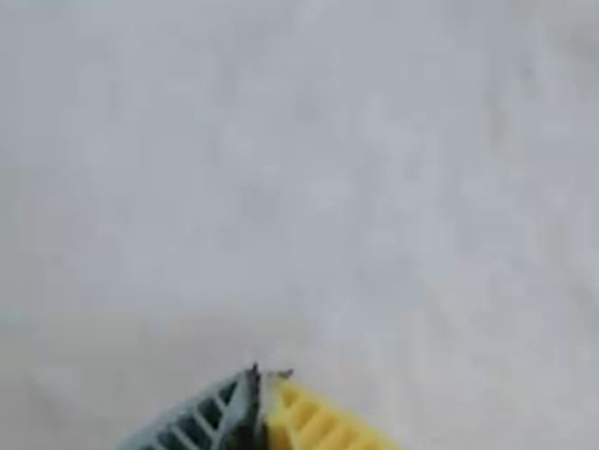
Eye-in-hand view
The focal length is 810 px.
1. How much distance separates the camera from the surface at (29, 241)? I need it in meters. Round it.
0.16 meters.
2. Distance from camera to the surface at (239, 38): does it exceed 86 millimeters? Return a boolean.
True
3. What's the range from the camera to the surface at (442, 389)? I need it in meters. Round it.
0.14 meters.
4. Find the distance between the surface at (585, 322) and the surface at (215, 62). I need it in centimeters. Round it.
8 centimeters.
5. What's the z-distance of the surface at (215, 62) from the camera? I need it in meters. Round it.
0.16 meters.
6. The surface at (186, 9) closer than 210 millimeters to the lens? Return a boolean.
True
